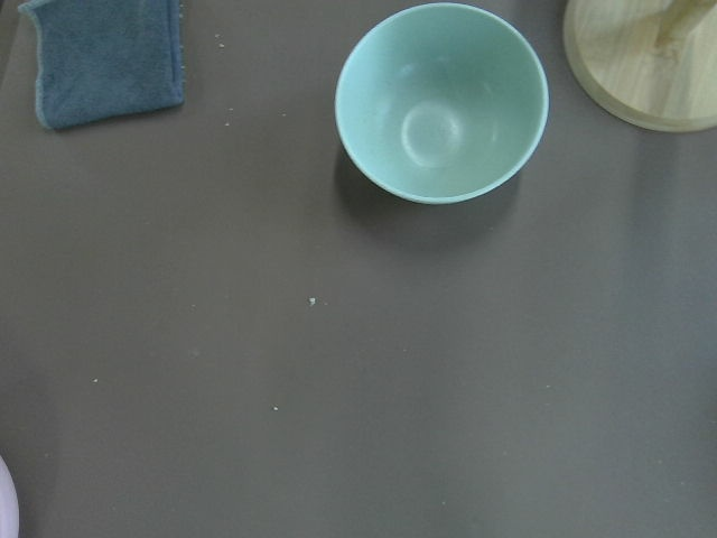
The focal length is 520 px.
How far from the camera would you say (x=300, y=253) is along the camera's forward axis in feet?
1.274

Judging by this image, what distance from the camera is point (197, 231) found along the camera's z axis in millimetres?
402

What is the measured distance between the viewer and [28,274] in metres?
0.417

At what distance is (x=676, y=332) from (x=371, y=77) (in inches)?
10.56

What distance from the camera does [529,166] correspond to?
0.374 meters

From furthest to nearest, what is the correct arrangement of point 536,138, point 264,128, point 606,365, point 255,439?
point 264,128
point 255,439
point 606,365
point 536,138

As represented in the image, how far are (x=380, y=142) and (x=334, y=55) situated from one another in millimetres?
92

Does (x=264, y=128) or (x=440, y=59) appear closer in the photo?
(x=440, y=59)

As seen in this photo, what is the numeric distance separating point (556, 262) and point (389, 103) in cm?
16.4

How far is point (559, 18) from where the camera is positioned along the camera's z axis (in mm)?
385

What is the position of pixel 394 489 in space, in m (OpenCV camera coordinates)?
(0.024, 0.153, 0.358)

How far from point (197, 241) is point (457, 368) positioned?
0.713 feet

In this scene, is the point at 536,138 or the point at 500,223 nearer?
the point at 536,138

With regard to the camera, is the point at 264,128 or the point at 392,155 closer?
the point at 392,155

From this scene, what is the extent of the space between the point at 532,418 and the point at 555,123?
210 millimetres

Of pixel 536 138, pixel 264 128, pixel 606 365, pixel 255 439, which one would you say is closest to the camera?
pixel 536 138

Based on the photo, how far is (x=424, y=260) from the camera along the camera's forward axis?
0.375 metres

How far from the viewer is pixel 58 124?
0.422 metres

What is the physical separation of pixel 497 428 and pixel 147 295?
277mm

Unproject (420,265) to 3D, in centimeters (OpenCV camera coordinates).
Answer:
(4.4, -0.2, 37.5)

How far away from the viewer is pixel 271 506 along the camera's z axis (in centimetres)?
36.7

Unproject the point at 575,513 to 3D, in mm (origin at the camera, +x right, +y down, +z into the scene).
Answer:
(142, 162, 341)

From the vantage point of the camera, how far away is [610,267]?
358mm
